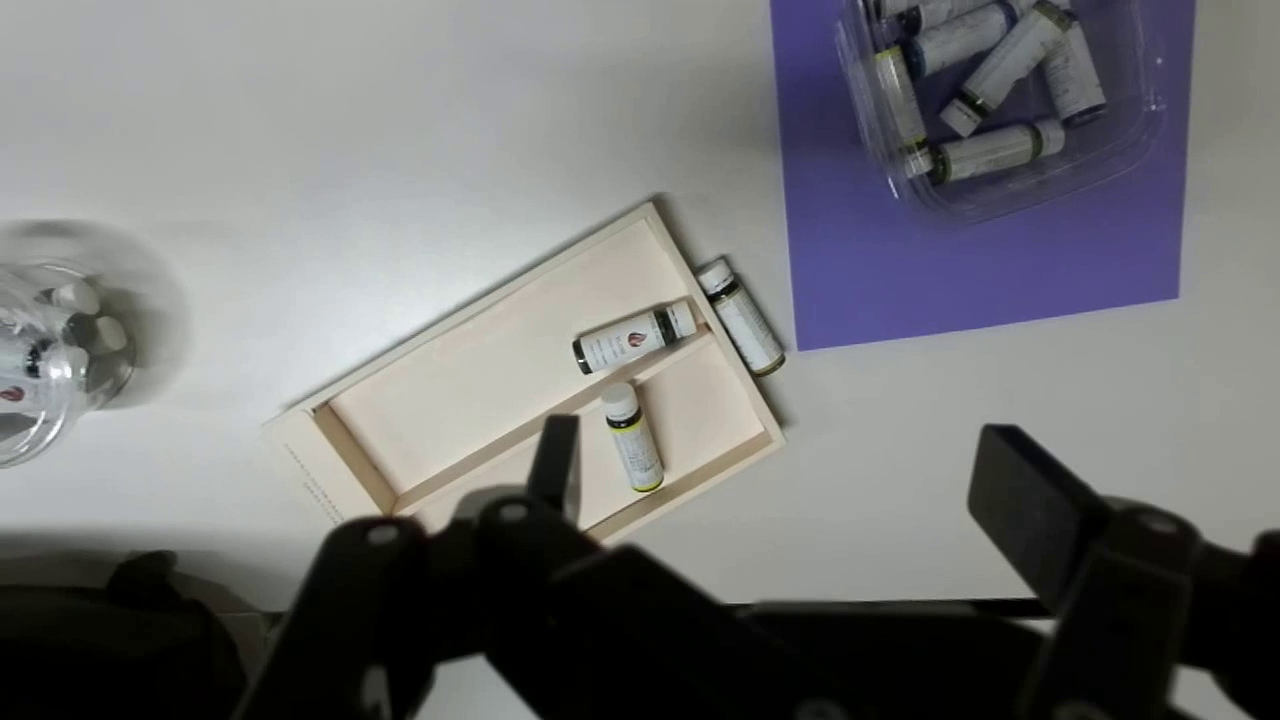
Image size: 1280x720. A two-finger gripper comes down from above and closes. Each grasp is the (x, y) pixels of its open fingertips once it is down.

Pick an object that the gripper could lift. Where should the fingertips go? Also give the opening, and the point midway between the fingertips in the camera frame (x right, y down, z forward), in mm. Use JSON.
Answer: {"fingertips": [[326, 348], [369, 408]], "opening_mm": 47, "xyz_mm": [-192, 10, 476]}

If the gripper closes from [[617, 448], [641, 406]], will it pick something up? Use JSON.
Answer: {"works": false, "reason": "too_narrow"}

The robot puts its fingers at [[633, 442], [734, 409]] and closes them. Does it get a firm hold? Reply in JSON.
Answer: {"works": false, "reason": "finger_hits_object"}

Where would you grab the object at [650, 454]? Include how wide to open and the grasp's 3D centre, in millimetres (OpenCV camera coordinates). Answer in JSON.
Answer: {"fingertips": [[601, 441], [664, 422]], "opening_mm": 44, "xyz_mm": [-8, 45, 485]}

